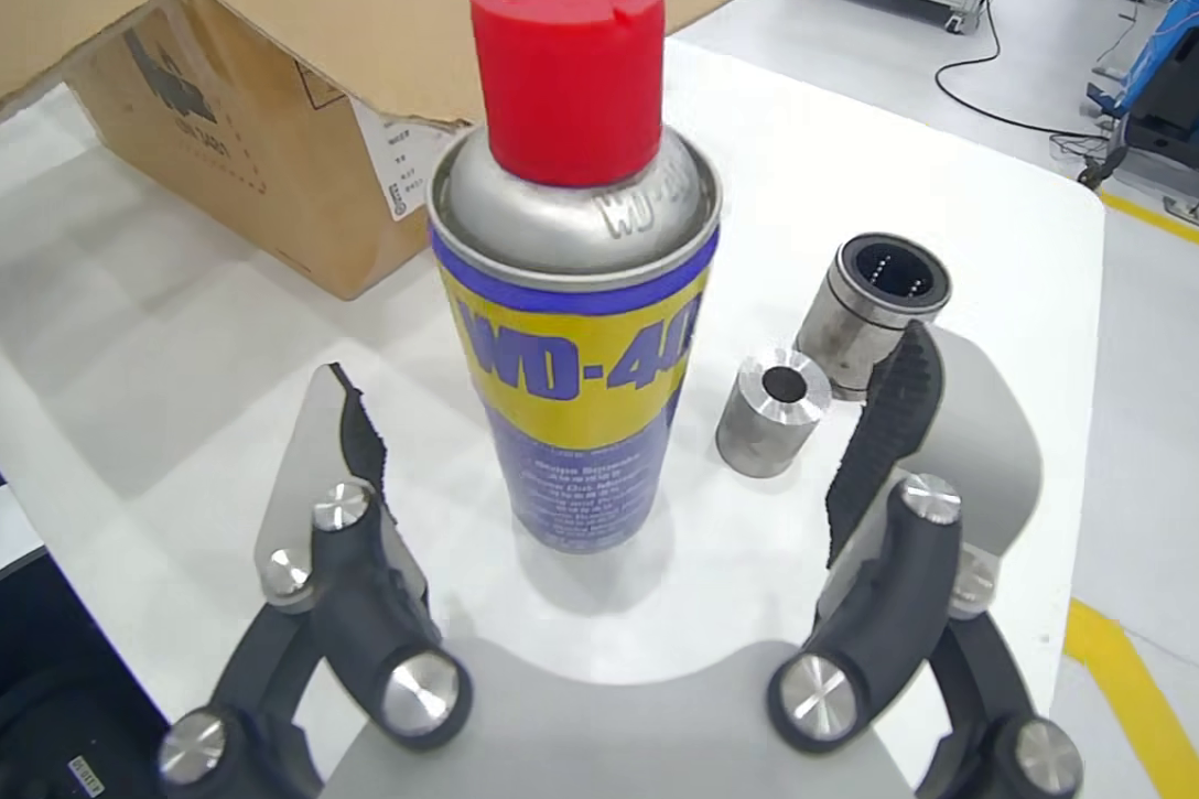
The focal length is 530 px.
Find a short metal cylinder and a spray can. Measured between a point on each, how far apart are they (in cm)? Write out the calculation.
Short metal cylinder: pixel (780, 392), depth ~ 21.8 cm
Spray can: pixel (575, 219), depth ~ 9.2 cm
Difference across the image ~ 8.2 cm
Depth difference = 21.8 - 9.2 = 12.6 cm
Straight-line distance = sqrt(difference across the image**2 + depth difference**2) = sqrt(8.2**2 + 12.6**2) = 15.0 cm
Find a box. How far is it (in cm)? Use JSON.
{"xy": [251, 13], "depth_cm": 16.5}
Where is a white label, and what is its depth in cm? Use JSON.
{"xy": [403, 150], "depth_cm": 27.0}
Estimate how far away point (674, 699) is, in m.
0.056
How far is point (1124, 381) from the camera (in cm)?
110.2
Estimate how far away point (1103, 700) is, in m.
0.695
